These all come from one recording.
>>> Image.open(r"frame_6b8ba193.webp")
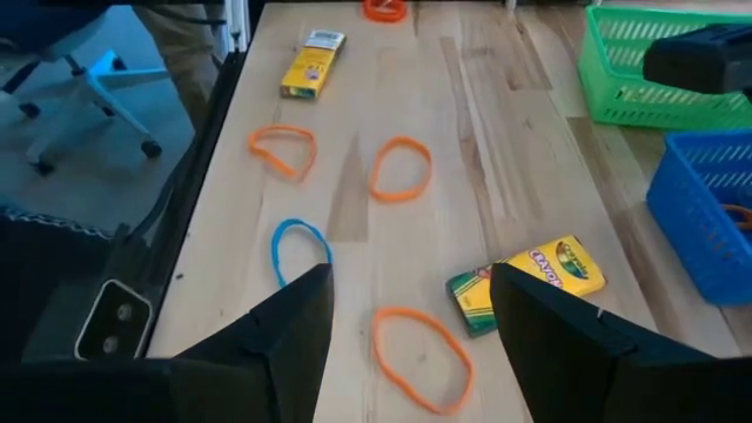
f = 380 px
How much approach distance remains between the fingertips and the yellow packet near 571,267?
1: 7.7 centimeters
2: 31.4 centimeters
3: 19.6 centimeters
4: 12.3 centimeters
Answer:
4: 12.3 centimeters
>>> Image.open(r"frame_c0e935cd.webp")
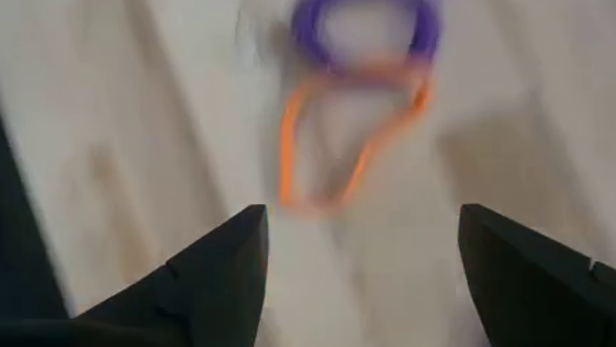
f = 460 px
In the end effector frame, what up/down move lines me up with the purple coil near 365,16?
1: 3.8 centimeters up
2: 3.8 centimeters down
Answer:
1: 3.8 centimeters up
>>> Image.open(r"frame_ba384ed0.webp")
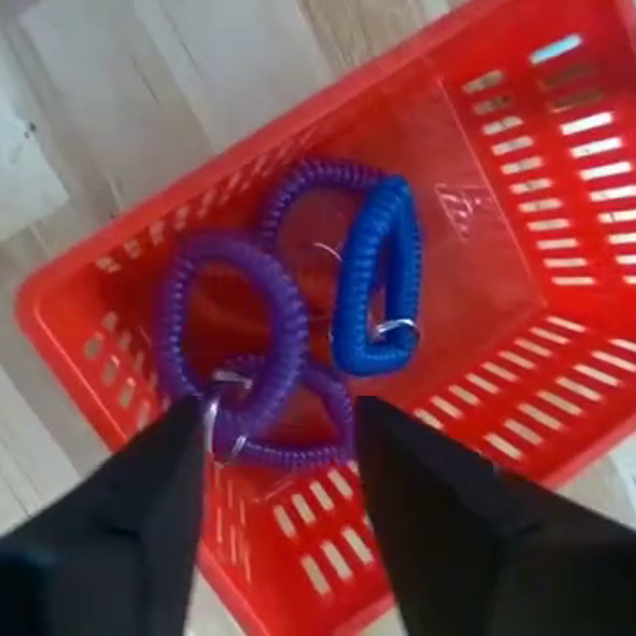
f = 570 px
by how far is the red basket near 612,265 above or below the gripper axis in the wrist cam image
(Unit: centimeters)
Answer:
1.0 centimeters up
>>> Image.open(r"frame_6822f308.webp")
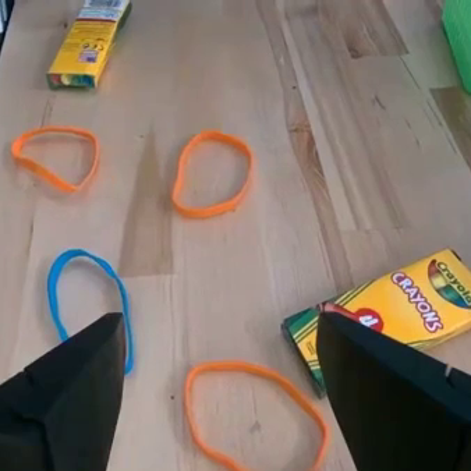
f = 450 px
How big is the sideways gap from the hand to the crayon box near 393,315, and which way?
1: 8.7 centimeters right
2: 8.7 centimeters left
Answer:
1: 8.7 centimeters right
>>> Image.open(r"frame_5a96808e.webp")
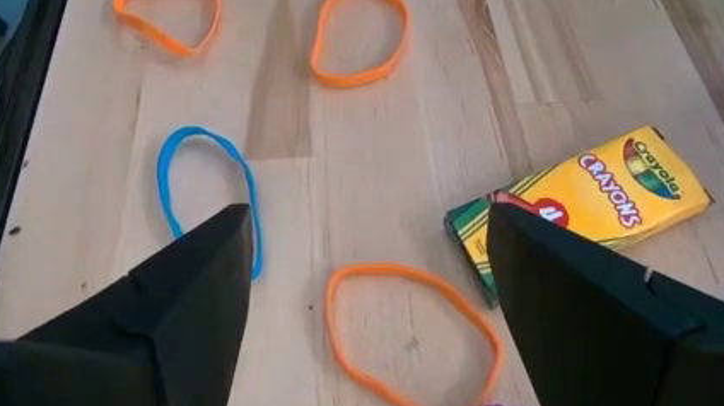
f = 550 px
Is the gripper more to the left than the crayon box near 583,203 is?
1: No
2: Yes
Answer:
2: Yes
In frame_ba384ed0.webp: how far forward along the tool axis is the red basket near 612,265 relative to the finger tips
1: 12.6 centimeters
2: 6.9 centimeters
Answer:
2: 6.9 centimeters
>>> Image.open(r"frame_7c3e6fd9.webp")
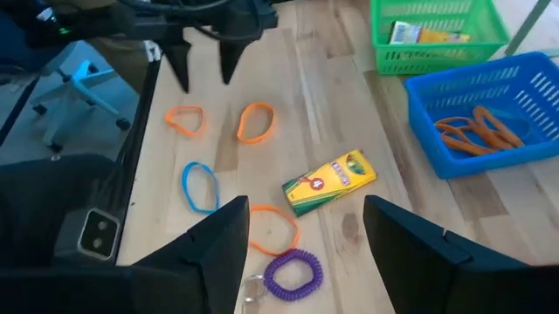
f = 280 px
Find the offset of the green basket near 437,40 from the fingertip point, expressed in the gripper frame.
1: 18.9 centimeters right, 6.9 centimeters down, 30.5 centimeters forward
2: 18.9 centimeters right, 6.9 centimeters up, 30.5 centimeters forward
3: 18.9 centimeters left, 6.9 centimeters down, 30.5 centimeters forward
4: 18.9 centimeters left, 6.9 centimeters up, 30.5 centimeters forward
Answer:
2: 18.9 centimeters right, 6.9 centimeters up, 30.5 centimeters forward
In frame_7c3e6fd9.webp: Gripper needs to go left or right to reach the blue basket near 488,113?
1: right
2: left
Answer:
1: right
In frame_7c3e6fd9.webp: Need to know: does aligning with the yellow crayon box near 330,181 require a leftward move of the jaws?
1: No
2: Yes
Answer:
1: No
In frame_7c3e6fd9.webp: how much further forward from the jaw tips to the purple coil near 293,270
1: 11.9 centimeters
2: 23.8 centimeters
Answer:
1: 11.9 centimeters
